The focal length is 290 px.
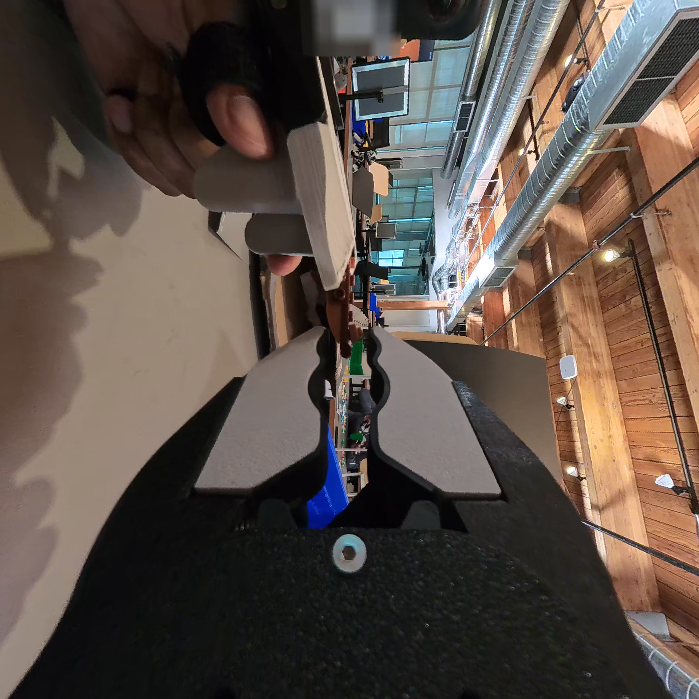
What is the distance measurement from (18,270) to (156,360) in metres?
0.085

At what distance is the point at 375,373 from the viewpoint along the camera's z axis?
0.332 feet

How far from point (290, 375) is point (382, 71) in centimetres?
212.1

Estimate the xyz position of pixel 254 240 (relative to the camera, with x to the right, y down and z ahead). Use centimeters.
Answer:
(-5.2, -5.9, 15.9)

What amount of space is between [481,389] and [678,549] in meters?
3.499

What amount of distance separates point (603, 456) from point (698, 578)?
99.0 centimetres

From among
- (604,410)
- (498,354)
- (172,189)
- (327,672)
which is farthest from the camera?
(604,410)

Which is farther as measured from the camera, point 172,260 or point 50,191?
point 172,260

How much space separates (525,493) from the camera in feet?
0.209

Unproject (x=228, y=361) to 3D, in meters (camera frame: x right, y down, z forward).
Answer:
(-0.120, 0.012, 0.291)

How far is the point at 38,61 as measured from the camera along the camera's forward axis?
13.0 centimetres

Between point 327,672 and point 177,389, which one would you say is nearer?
point 327,672

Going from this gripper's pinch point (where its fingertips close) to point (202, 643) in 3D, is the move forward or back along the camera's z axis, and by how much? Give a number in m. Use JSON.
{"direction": "back", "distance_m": 0.104}

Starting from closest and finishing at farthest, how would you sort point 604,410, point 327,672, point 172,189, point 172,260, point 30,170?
point 327,672 → point 30,170 → point 172,189 → point 172,260 → point 604,410

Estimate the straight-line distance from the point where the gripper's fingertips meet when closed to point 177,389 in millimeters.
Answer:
153

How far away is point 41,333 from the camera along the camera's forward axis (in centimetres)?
13.2

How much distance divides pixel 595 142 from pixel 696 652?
13.533ft

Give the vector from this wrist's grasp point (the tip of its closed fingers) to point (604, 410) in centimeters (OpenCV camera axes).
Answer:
(266.1, 64.2, 292.0)

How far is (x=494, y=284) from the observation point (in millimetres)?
4665

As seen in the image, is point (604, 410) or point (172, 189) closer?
point (172, 189)

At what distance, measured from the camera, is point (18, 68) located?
12.3cm

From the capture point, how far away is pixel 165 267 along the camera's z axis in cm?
20.7

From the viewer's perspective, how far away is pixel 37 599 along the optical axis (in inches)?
5.14

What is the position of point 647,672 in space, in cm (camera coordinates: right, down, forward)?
(4.3, 4.6, 4.2)

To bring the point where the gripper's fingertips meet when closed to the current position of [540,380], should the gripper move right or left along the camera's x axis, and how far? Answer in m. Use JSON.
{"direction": "right", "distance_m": 0.457}

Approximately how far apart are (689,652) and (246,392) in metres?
4.184

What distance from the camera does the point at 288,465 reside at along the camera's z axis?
68mm
